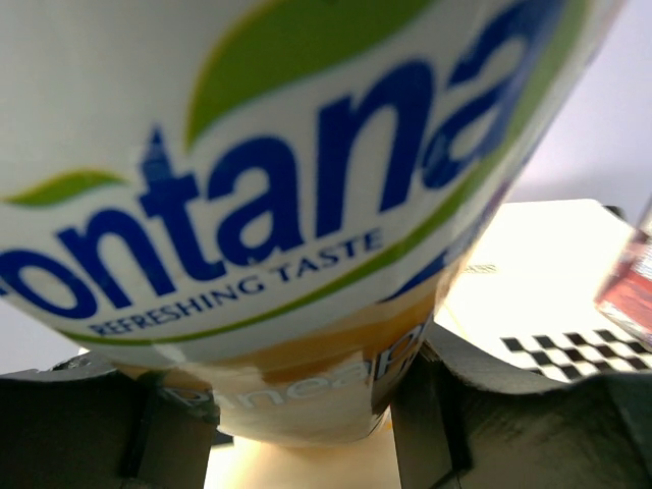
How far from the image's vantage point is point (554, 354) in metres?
0.252

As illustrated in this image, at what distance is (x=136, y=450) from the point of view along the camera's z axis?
0.070 metres

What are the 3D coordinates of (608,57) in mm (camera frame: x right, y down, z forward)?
(258, -172, 358)

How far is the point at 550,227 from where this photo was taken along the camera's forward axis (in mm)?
377

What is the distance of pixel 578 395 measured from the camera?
1.49 inches

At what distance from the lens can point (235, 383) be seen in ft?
0.249

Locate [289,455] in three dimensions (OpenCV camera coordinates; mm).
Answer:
(-17, 100, 190)

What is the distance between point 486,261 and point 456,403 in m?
0.288

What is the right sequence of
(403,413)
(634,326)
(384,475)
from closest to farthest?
(403,413)
(384,475)
(634,326)

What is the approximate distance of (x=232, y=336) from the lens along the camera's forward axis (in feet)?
0.203

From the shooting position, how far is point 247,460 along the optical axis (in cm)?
18.7

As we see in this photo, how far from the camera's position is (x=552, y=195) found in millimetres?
429

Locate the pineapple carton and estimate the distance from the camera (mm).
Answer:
(286, 204), 47 mm

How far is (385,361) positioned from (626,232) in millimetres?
403

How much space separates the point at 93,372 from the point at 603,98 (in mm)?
470

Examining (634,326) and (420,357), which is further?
(634,326)

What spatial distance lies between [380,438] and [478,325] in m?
0.112

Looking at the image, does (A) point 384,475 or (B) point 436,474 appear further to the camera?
(A) point 384,475
